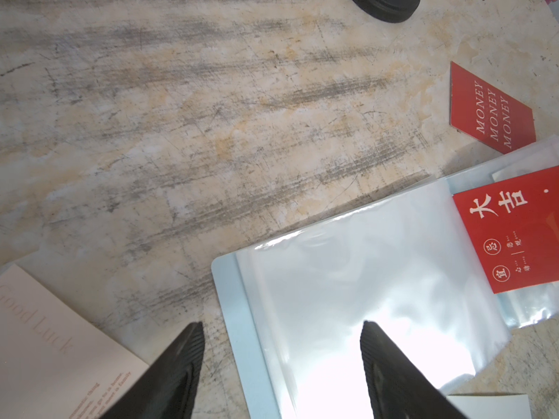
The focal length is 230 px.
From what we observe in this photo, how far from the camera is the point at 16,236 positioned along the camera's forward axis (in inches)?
5.29

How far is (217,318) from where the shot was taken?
153 mm

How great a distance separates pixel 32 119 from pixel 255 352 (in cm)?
19.7

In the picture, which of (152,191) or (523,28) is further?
(523,28)

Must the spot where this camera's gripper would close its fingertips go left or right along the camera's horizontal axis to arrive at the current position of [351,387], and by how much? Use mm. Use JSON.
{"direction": "right", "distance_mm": 49}

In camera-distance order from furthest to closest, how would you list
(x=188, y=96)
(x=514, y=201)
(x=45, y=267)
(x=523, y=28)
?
1. (x=523, y=28)
2. (x=514, y=201)
3. (x=188, y=96)
4. (x=45, y=267)

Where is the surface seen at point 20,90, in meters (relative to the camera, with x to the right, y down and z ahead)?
(-0.164, -0.070, 0.150)

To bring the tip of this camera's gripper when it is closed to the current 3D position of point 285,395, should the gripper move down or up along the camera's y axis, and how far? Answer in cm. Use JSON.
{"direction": "down", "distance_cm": 6.3}

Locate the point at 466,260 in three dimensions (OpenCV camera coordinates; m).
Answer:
(0.177, 0.045, 0.219)

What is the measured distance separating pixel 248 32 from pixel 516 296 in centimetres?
33.5

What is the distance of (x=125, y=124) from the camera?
0.163 m

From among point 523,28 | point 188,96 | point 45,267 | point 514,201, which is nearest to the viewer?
point 45,267

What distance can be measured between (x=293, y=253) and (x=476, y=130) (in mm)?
265

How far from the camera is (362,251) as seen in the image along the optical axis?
0.622ft

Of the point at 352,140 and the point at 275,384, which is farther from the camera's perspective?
the point at 352,140

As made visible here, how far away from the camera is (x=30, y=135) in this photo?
0.146 meters

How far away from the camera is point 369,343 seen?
0.088 meters

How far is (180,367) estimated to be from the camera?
3.03 inches

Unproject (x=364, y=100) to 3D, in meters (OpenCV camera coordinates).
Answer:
(0.084, -0.101, 0.229)

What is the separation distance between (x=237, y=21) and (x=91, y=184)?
0.175 m

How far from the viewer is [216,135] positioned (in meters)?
0.179

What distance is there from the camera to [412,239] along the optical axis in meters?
0.205

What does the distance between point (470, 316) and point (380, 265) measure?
100 mm

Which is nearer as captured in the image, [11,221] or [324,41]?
[11,221]

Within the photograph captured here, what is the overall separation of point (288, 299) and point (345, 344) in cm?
5.2

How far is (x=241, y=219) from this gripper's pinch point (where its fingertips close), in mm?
90

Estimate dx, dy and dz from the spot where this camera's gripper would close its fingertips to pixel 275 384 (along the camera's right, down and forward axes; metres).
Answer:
(-0.005, 0.057, 0.057)
